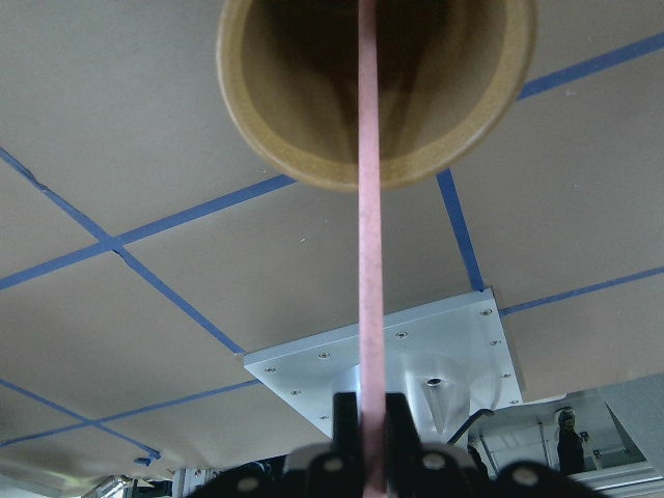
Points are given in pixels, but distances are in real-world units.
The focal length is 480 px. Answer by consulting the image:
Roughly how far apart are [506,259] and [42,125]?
341 mm

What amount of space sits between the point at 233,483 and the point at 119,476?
0.77m

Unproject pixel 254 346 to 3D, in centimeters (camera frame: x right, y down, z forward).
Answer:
(-7.8, 9.5, 47.3)

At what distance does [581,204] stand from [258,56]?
0.29 metres

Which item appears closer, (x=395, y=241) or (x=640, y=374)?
(x=395, y=241)

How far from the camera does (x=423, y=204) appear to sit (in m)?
0.34

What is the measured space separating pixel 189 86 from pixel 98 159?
80 millimetres

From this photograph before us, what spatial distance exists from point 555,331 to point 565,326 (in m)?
0.01

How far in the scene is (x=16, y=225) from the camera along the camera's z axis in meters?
0.33

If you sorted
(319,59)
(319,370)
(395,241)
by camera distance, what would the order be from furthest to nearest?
(319,370) → (395,241) → (319,59)

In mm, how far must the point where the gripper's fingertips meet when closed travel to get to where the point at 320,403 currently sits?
417

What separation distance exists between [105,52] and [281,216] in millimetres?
147

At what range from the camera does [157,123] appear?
27.8 cm

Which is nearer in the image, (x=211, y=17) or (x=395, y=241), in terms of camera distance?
(x=211, y=17)

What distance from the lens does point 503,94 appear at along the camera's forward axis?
0.434ft

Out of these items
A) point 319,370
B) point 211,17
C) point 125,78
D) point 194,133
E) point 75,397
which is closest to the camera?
point 211,17

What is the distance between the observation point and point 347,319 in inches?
17.67

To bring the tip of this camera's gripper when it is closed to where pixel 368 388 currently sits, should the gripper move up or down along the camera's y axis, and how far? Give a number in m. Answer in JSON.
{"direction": "up", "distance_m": 0.019}

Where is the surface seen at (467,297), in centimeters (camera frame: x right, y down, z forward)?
(11.8, 4.3, 42.8)

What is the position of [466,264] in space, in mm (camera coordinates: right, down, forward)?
(109, 12, 397)

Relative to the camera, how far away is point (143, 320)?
1.399ft

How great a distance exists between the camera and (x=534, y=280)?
422 mm

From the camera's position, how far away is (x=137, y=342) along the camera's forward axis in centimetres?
45.4

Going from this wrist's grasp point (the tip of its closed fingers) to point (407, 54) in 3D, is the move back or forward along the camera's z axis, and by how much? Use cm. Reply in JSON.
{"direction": "forward", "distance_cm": 2.4}

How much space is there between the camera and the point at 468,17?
152 millimetres

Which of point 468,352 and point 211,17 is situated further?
point 468,352

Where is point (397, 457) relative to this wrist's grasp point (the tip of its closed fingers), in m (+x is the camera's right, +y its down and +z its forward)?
(0.004, -0.006, -0.040)
